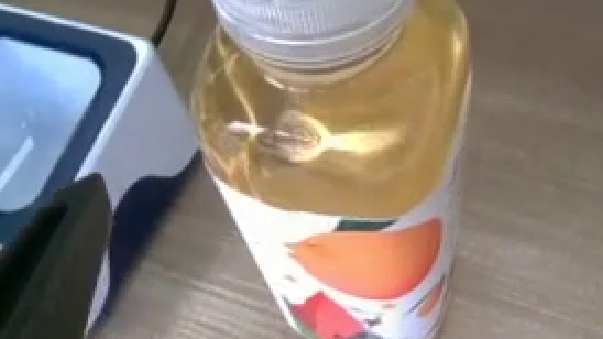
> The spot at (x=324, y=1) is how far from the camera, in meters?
The camera is 0.128 meters from the spot at (x=324, y=1).
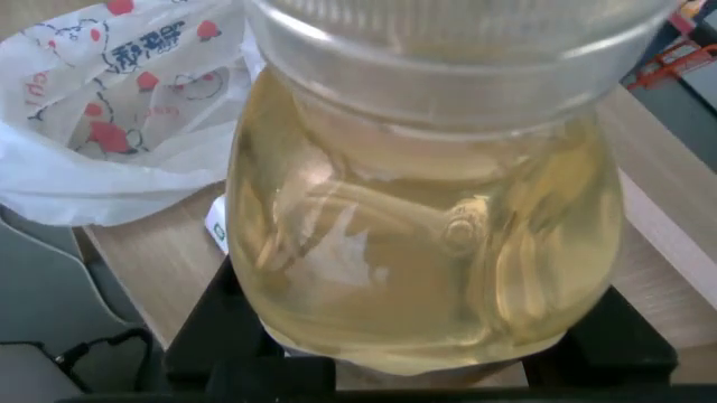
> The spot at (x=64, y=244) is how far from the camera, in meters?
The camera is 0.994 meters from the spot at (x=64, y=244).
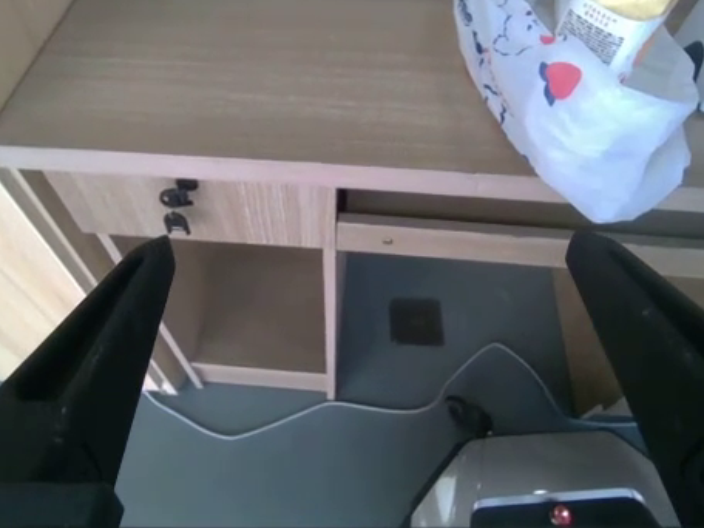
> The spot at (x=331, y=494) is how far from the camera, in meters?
The camera is 0.969 meters from the spot at (x=331, y=494).
